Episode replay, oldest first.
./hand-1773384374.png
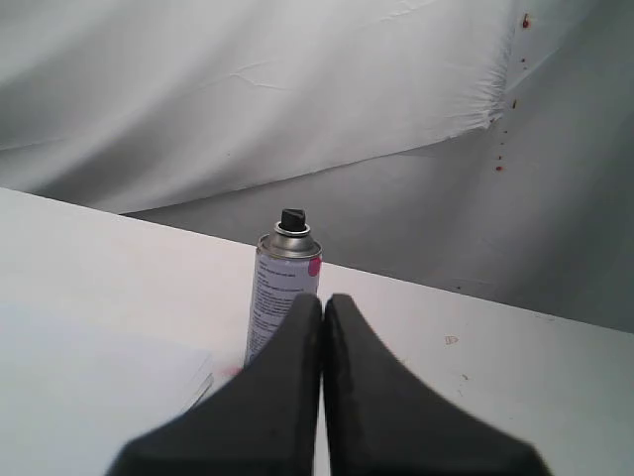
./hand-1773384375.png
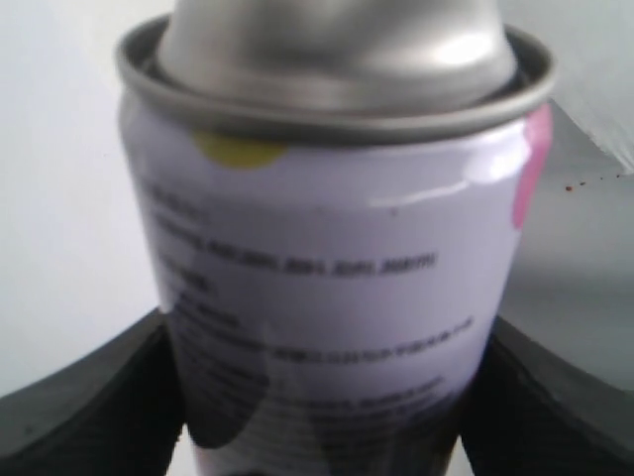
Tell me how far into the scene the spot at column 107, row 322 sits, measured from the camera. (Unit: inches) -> roughly 8.5in
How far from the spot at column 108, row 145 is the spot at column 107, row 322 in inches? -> roughly 3.3in
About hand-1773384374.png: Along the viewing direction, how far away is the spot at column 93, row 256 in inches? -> roughly 25.9in
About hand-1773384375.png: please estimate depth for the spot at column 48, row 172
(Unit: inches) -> roughly 8.2in
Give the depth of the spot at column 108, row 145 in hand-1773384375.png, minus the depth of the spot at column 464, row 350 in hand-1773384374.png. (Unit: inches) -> -12.9in
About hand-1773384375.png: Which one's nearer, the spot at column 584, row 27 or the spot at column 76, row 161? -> the spot at column 76, row 161
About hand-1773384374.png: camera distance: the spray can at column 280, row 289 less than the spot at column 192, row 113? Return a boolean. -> true
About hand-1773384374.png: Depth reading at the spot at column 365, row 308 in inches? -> roughly 24.5in
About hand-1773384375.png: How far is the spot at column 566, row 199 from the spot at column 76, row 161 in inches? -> roughly 30.9in
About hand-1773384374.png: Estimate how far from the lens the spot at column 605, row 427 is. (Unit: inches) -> roughly 18.5in
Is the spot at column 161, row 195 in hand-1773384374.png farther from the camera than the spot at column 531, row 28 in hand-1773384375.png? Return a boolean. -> true
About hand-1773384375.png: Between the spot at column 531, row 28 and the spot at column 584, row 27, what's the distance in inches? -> roughly 2.6in
